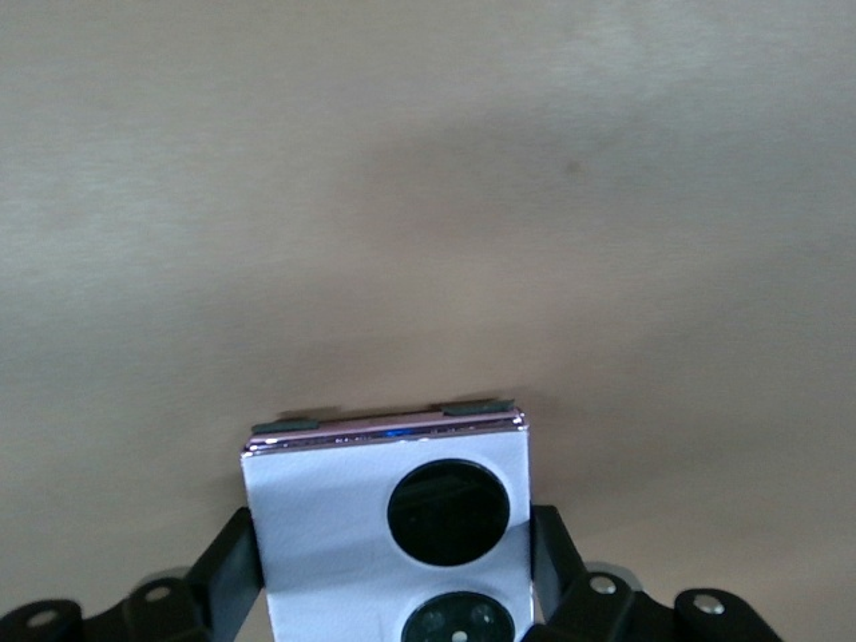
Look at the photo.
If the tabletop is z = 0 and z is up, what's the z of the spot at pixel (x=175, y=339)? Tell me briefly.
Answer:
Its height is 0 mm.
